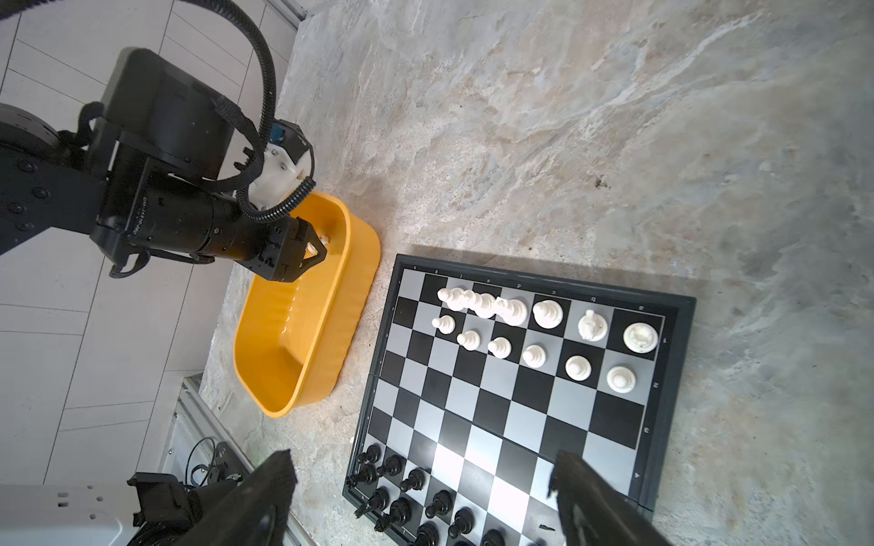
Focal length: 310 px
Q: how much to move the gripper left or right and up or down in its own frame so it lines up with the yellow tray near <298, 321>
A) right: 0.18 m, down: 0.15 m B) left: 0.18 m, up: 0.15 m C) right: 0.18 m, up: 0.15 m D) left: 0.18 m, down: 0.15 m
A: D) left: 0.18 m, down: 0.15 m
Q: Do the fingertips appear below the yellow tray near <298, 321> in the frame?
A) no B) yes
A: B) yes
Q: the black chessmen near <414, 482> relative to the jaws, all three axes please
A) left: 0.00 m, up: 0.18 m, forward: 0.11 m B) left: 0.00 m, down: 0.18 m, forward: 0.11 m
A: B) left: 0.00 m, down: 0.18 m, forward: 0.11 m
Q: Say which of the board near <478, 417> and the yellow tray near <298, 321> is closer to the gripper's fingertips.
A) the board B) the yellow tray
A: A) the board
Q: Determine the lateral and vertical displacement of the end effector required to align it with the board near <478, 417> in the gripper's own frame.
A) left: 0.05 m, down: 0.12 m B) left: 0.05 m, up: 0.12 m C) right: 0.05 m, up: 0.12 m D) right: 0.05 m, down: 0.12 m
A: D) right: 0.05 m, down: 0.12 m
